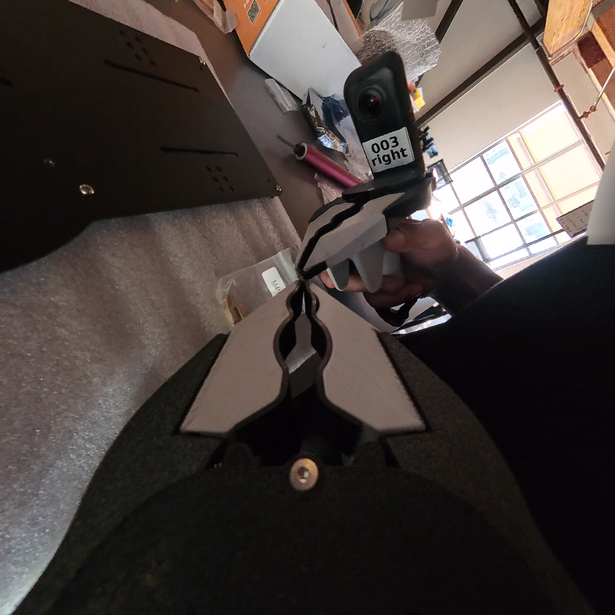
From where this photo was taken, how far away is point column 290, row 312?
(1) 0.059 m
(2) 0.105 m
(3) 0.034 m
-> 2
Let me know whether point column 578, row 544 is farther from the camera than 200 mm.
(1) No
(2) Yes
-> 1
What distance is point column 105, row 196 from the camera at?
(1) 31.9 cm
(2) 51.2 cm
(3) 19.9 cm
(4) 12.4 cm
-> 4
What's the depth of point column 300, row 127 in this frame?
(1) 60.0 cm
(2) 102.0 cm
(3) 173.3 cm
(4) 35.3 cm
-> 4
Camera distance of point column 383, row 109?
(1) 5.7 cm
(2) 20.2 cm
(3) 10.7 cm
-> 2
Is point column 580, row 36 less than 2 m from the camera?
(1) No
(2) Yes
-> 1
